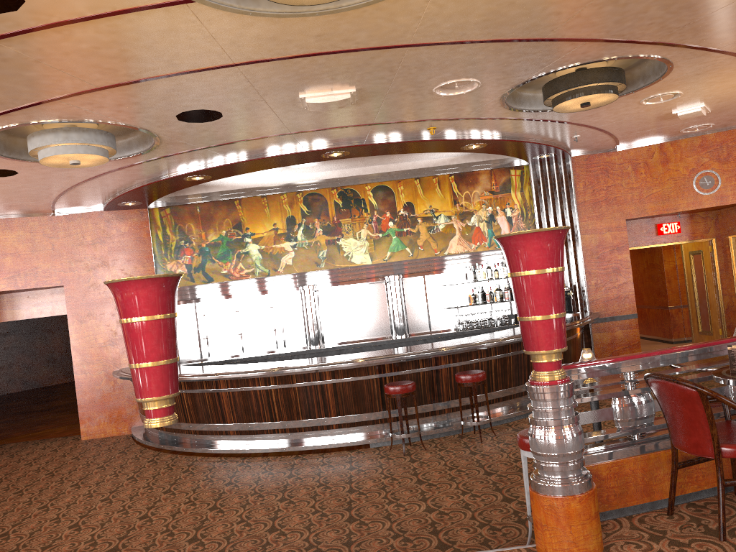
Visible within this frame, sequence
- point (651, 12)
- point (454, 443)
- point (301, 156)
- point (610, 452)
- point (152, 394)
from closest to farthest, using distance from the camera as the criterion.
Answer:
1. point (152, 394)
2. point (610, 452)
3. point (651, 12)
4. point (454, 443)
5. point (301, 156)

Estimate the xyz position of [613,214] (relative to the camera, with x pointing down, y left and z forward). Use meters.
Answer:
(-1.13, -3.94, 10.24)

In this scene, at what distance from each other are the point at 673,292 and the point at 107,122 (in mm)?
11146

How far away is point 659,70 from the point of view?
639 cm

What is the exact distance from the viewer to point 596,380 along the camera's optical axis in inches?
185

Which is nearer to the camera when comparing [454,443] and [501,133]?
[454,443]

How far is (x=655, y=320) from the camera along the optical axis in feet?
44.1

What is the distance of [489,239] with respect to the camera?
10.5 m

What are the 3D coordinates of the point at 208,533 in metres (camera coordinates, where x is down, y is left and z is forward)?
(2.03, 1.31, 5.21)

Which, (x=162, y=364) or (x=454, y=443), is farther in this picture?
(x=454, y=443)

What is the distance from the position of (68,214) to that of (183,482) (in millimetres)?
5312

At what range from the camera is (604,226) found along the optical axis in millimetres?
10236

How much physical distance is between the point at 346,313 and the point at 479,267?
2350 millimetres

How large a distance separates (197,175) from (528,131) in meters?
4.31

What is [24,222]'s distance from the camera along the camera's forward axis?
9.83 m

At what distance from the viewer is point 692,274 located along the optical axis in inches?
450

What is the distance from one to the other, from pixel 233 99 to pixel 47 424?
957 centimetres

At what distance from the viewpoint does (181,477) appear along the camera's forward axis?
23.2 ft

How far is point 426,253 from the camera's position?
34.3ft

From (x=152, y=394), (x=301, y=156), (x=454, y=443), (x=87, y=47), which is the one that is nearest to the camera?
(x=152, y=394)

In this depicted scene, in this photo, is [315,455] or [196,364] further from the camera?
[196,364]

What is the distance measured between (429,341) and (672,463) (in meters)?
6.76

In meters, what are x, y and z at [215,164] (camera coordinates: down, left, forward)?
(-1.49, 1.88, 7.85)
